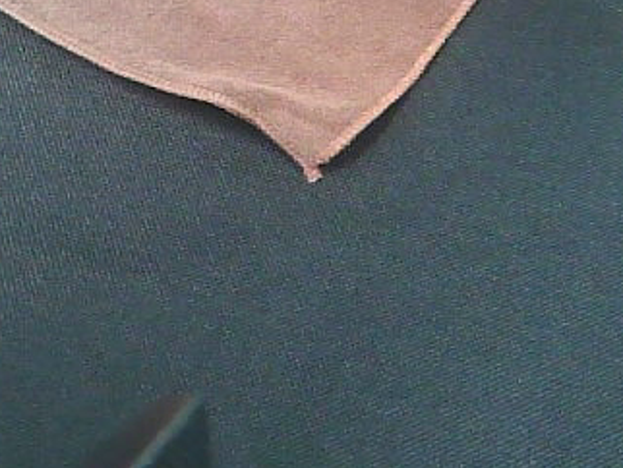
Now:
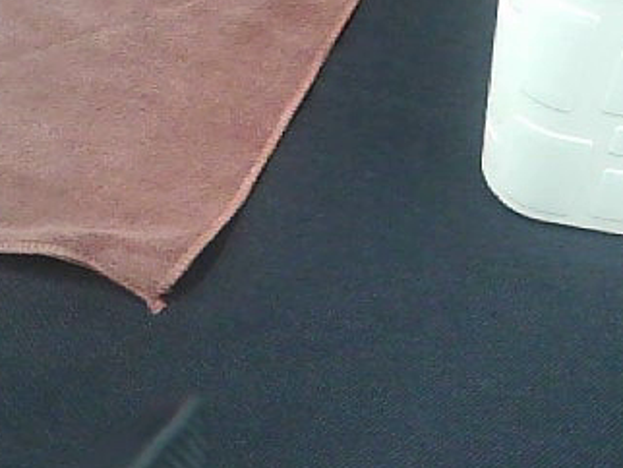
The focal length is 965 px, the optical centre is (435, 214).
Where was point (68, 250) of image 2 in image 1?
[236, 103]
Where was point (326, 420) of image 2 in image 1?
[463, 327]
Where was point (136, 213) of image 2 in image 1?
[306, 74]
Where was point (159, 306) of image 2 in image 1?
[315, 176]
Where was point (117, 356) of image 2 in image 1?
[267, 220]
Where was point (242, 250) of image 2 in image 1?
[406, 133]
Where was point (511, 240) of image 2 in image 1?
out of view
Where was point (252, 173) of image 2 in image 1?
[429, 51]
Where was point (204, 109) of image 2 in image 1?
out of view
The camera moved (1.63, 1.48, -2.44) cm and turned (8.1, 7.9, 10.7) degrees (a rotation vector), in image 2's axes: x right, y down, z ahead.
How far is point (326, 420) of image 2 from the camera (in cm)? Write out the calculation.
In image 1: (463, 327)
Lens distortion: small
With the camera's turn undone = (463, 327) rotated by (-8.1, -7.9, -10.7) degrees = (363, 474)
Parallax in y = 474 − 420 = 54 px
Pixels from centre = 474 − 214 = 260 px
Depth = (focal length × move down − pixels from centre × move ahead) / parallax = (965 × 1.48 − 260 × (-2.44)) / 54 = (1428.2 − (-634.4)) / 54 = 2062.6 / 54 = 38.2 cm
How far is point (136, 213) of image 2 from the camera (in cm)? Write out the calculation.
In image 1: (306, 74)
Lens distortion: small
With the camera's turn undone = (306, 74) rotated by (-8.1, -7.9, -10.7) degrees = (158, 248)
Parallax in y = 248 − 213 = 35 px
Pixels from centre = 248 − 214 = 34 px
Depth = (focal length × move down − pixels from centre × move ahead) / parallax = (965 × 1.48 − 34 × (-2.44)) / 35 = (1428.2 − (-82.96)) / 35 = 1511.16 / 35 = 43.2 cm
